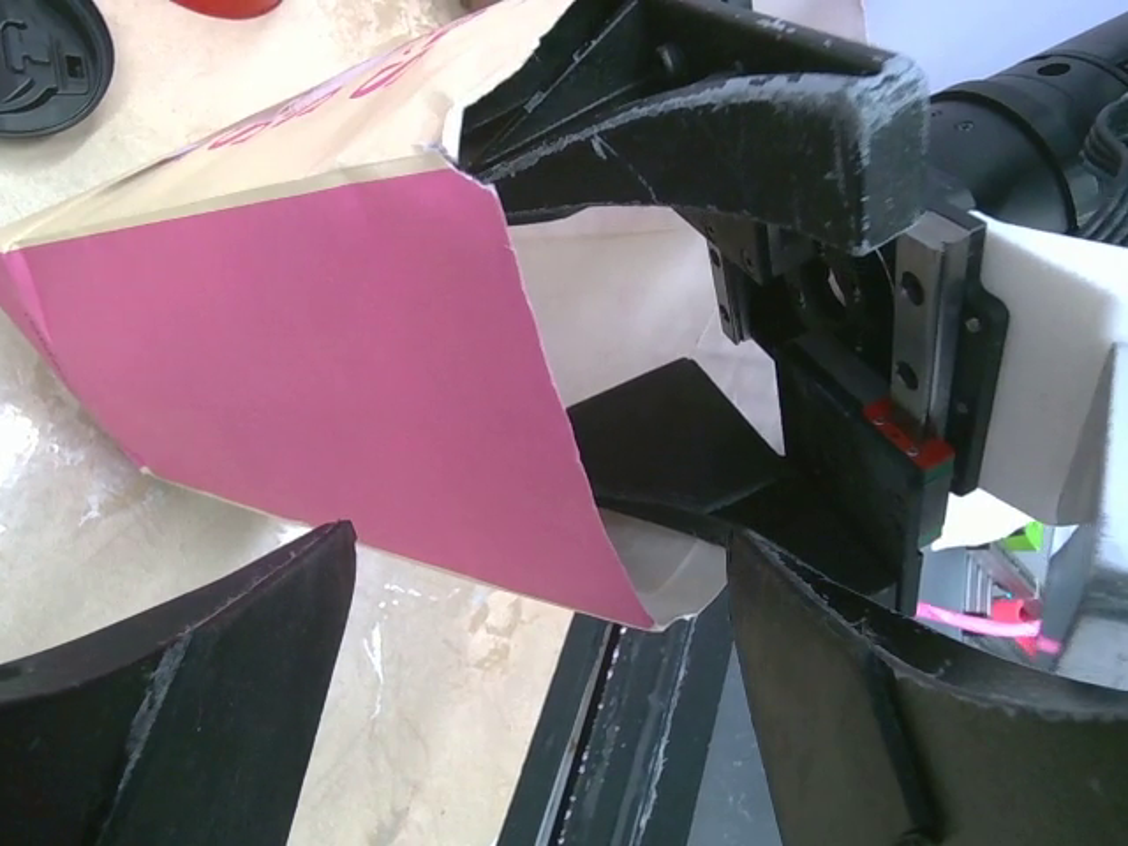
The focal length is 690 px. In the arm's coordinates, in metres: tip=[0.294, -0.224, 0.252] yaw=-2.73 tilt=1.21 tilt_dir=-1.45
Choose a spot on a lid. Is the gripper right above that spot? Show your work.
Lid: pixel (44, 62)
Spot straight below the gripper: (254, 582)
Gap right in the image: about -0.118 m
Gap up in the image: about 0.224 m
Image right, in the arm's axes = (cos(yaw), sin(yaw)) = (cos(-2.73), sin(-2.73)) = (-0.916, -0.400)
Image up, in the arm's axes = (-sin(yaw), cos(yaw)) = (0.400, -0.916)
Move = gap right * image right + gap up * image up = -0.118 * (-0.916, -0.400) + 0.224 * (0.400, -0.916) = (0.198, -0.158) m
Goal = tip + move = (0.294, -0.224) + (0.198, -0.158) = (0.492, -0.382) m
Length of the move = sqrt(0.198^2 + (-0.158)^2) = 0.253 m
Lined up (within 0.02 m)? 0.253 >= 0.02, so no
